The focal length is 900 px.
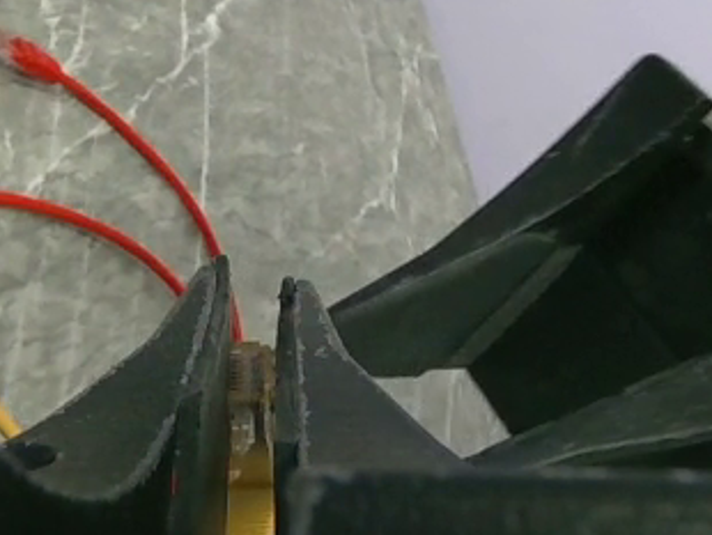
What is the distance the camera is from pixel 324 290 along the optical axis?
589 millimetres

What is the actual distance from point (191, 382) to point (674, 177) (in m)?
0.167

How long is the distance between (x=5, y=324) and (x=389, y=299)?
0.737 feet

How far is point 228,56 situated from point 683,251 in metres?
0.400

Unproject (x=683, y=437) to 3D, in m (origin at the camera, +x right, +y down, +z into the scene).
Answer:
(0.065, 0.033, 0.186)

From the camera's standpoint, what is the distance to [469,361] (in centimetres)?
25.7

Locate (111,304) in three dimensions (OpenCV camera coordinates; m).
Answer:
(-0.116, 0.017, 0.424)

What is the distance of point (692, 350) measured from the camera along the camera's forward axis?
22.2 cm

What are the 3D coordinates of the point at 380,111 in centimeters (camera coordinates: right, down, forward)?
(1.9, -12.9, 73.6)

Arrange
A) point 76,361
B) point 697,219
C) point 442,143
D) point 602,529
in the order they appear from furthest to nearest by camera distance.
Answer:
point 442,143 > point 76,361 > point 697,219 > point 602,529

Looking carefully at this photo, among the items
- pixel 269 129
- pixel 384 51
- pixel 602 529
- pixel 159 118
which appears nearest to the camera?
pixel 602 529

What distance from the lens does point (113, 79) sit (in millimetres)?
466

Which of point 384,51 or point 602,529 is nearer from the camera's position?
point 602,529

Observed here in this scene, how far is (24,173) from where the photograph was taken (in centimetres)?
39.8

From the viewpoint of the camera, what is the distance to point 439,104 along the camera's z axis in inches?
33.53

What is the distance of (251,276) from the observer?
523 millimetres

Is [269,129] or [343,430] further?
[269,129]

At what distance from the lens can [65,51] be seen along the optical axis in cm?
44.0

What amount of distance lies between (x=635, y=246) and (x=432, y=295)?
0.187 feet

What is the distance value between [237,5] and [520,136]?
0.366 meters

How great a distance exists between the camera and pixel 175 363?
10.2 cm

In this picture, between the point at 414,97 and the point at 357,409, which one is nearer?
the point at 357,409

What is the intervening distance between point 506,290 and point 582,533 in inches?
7.93
